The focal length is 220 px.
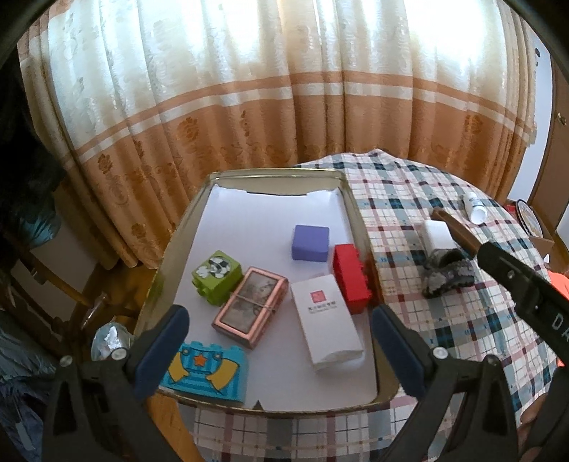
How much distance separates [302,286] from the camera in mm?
185

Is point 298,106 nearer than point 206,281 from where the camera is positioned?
No

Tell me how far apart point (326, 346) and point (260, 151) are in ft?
1.970

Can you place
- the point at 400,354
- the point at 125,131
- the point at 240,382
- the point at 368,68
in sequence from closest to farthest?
the point at 400,354
the point at 240,382
the point at 368,68
the point at 125,131

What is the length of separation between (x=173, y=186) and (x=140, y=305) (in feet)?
2.080

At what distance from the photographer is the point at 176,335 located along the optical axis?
84 millimetres

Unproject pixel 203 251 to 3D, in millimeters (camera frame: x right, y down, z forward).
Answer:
(-96, 24, 247)

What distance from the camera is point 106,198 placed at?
68.4 cm

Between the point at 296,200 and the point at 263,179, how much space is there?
2.33 inches

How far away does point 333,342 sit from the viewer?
14.4cm

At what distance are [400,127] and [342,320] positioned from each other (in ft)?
1.766

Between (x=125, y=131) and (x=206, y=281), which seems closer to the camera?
(x=206, y=281)

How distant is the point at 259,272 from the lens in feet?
0.684

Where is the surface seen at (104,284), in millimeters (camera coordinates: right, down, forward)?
(-1080, 301, 970)

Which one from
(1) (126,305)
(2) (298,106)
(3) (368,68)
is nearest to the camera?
(3) (368,68)

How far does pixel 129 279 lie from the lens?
3.227ft

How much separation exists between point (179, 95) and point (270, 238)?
53.5 cm

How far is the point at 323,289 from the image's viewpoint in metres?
0.181

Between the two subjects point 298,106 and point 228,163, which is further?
point 228,163

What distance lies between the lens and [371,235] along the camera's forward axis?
272mm

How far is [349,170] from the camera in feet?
1.228

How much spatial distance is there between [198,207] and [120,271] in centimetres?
116.6

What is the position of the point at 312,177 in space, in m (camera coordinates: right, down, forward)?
(0.041, -0.078, 0.313)
